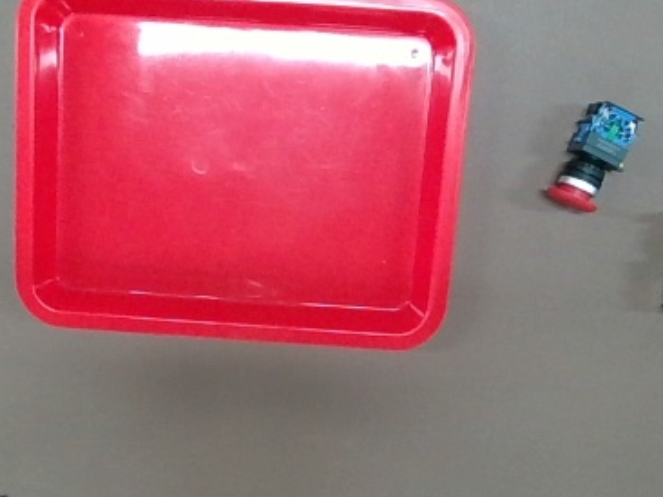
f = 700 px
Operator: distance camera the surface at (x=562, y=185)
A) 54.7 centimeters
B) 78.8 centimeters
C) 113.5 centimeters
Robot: A
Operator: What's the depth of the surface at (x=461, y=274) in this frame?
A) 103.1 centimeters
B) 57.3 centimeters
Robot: B
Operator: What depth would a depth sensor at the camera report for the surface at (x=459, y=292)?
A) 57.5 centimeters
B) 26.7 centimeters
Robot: A
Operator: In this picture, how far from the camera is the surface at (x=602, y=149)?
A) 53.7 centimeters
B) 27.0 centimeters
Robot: A
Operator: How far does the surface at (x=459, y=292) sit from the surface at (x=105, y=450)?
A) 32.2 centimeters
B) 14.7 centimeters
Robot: A
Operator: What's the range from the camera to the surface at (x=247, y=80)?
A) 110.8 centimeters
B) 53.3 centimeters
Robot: B
